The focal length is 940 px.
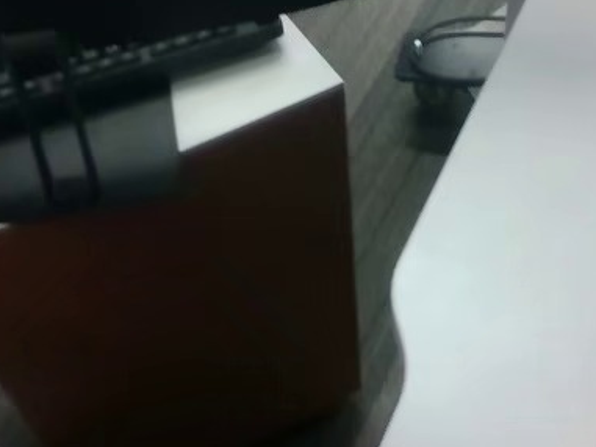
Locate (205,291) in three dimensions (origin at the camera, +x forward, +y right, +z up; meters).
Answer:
(0.890, -0.087, -0.064)

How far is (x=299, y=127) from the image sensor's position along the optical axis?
0.80 metres

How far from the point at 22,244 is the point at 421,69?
823 mm

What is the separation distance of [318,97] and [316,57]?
0.152 ft

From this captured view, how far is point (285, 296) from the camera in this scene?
0.95 meters

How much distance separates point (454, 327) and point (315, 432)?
0.80 metres

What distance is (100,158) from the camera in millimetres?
764

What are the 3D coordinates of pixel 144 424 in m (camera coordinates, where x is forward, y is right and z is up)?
(0.994, -0.160, -0.211)

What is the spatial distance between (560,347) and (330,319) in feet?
2.16

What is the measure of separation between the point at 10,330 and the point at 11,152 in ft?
0.50

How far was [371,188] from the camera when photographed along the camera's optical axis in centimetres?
139.9

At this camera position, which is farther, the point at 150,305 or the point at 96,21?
the point at 150,305

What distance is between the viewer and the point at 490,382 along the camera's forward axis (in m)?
0.36

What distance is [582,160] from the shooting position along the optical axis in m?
0.43

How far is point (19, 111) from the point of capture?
31.31 inches

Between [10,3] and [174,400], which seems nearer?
[10,3]

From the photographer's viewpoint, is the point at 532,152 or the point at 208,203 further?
the point at 208,203

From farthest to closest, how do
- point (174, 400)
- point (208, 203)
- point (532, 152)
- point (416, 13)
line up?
point (416, 13)
point (174, 400)
point (208, 203)
point (532, 152)

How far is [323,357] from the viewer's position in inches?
41.94

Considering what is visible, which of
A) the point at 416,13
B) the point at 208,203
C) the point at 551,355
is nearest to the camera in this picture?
the point at 551,355

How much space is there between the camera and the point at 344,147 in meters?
0.84

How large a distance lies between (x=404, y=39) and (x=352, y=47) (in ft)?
0.49

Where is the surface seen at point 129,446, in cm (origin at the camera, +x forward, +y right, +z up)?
(100.8, -17.9, -23.7)
